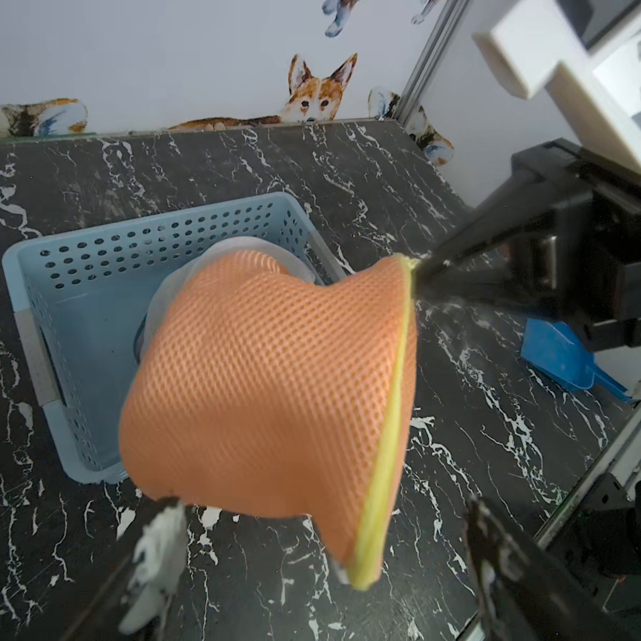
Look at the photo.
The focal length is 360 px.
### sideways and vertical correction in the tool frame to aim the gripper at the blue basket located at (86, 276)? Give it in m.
0.244 m to the left and 0.046 m down.

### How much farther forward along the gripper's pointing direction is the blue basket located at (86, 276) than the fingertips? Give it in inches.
11.0 in.

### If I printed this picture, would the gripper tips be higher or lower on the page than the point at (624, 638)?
Higher.

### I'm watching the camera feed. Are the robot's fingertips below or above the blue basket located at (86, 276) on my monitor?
Below.

